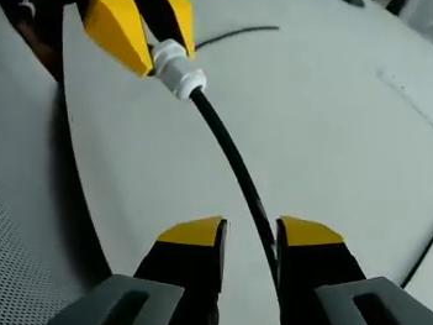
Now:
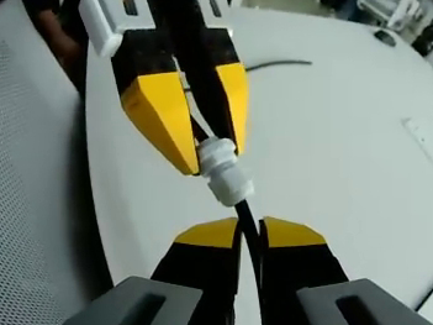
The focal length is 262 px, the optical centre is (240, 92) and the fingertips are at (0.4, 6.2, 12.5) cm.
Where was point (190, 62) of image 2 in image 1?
out of view
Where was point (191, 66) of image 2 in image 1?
out of view
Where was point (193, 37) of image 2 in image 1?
out of view
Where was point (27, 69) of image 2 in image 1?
[8, 61]
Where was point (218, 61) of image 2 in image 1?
out of view
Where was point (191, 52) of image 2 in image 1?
out of view
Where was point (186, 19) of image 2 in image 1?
out of view
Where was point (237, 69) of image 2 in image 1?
out of view
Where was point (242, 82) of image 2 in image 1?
[187, 2]
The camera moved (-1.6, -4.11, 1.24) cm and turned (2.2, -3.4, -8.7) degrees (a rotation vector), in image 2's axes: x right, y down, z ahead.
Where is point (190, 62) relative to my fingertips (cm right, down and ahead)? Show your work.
In image 1: out of view, so can't triangulate
Depth ≈ 13.7 cm
Right of the camera = (x - centre x) * depth / focal length = (190 - 240) * 13.7 / 262 = -2.6 cm
Down from the camera = (y - centre y) * depth / focal length = (62 - 92) * 13.7 / 262 = -1.6 cm
Offset = (right, down, depth) - fingertips = (-2.6, -1.6, 13.7) - (0.4, 6.2, 12.5) = (-3.0, -7.8, 1.2) cm
Between the fingers? no
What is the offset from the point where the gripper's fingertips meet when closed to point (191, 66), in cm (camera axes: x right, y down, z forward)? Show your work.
In image 1: out of view, so can't triangulate
Depth ≈ 13.7 cm
Right of the camera = (x - centre x) * depth / focal length = (191 - 240) * 13.7 / 262 = -2.6 cm
Down from the camera = (y - centre y) * depth / focal length = (66 - 92) * 13.7 / 262 = -1.4 cm
Offset = (right, down, depth) - fingertips = (-2.6, -1.4, 13.7) - (0.4, 6.2, 12.5) = (-3.0, -7.6, 1.2) cm
Between the fingers? no
